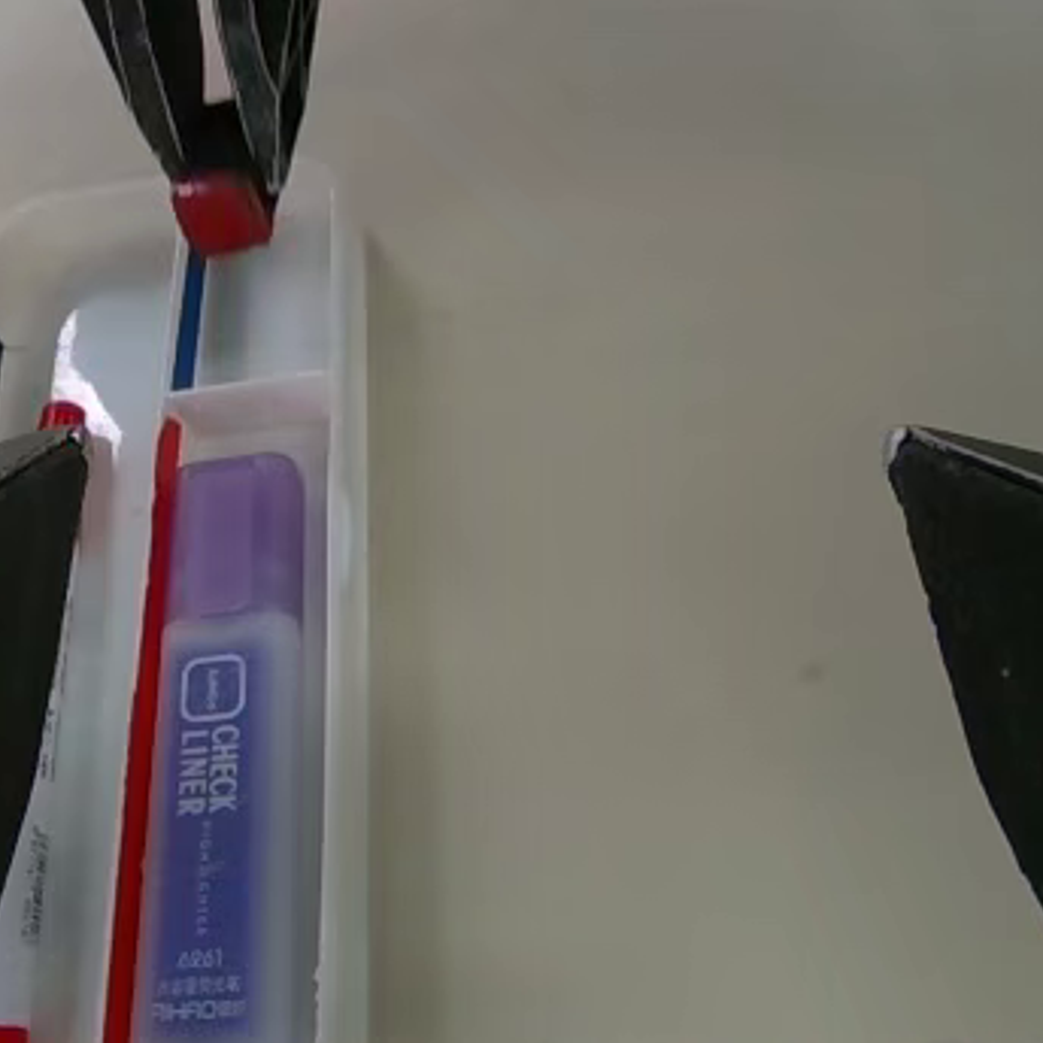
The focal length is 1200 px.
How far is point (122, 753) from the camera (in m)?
0.219
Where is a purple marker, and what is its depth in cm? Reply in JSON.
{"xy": [228, 898], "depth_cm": 19.7}
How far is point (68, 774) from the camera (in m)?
0.220
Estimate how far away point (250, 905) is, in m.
0.196
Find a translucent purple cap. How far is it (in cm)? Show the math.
Position in the image: (244, 504)
Edge pixels: (174, 538), (301, 538)
Span in pixels = 301 − 174 = 127 px
Physical span ≈ 2.6 cm
Distance from the camera = focal length × physical span / span in pixels = 1200 × 2.6 / 127 = 24.6 cm
